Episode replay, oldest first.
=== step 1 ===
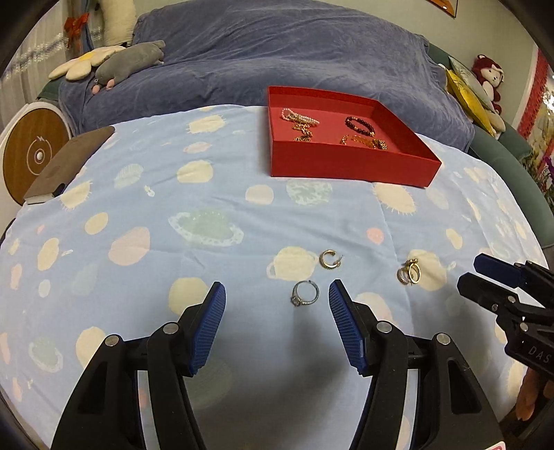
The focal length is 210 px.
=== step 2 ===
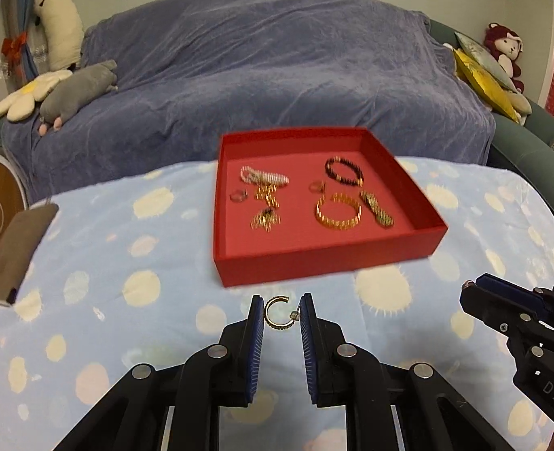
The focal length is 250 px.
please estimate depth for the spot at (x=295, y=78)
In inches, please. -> approximately 30.4 in
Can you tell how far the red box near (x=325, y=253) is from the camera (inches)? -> approximately 8.6 in
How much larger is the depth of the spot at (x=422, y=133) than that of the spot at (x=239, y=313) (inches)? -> approximately 22.9 in
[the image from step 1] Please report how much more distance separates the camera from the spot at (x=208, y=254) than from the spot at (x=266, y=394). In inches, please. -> approximately 2.4 in
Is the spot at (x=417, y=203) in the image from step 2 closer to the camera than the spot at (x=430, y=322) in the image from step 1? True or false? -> false
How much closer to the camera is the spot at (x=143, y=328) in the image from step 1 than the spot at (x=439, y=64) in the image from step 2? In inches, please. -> 33.3 in
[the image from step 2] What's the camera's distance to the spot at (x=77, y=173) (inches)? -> approximately 28.3 in
